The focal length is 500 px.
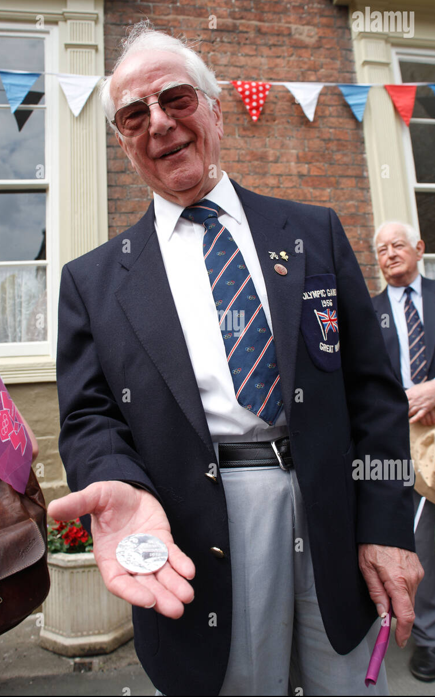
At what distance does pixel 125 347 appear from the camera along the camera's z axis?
1291 millimetres

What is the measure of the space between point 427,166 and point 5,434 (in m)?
4.32

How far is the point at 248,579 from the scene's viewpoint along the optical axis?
47.6 inches

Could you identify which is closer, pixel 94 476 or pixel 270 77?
pixel 94 476

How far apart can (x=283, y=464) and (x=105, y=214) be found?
3062 mm

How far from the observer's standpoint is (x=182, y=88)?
4.62 feet

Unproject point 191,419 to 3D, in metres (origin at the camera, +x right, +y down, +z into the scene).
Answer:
(-0.06, 0.17, 1.19)

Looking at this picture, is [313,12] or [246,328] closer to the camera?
[246,328]

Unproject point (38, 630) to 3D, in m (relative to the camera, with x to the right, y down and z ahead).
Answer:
(-1.11, 1.75, 3.07)

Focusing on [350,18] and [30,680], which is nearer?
[30,680]

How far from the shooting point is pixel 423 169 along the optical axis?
444cm

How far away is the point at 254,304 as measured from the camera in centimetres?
131

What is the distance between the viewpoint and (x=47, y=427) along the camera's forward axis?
142 inches

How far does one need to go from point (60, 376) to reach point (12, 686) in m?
2.11

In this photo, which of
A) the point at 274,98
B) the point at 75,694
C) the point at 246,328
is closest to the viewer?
the point at 246,328

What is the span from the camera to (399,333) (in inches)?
117

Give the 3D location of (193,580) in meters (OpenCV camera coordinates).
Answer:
(-0.06, 0.57, 1.22)

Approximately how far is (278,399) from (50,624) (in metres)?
2.48

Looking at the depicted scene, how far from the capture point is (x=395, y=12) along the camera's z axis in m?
4.43

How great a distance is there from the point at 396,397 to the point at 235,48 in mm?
3812

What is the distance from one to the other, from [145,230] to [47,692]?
239 centimetres

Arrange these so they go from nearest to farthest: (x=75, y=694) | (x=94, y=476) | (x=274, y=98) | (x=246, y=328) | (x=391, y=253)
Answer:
(x=94, y=476)
(x=246, y=328)
(x=75, y=694)
(x=391, y=253)
(x=274, y=98)

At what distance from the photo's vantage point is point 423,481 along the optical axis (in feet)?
8.66
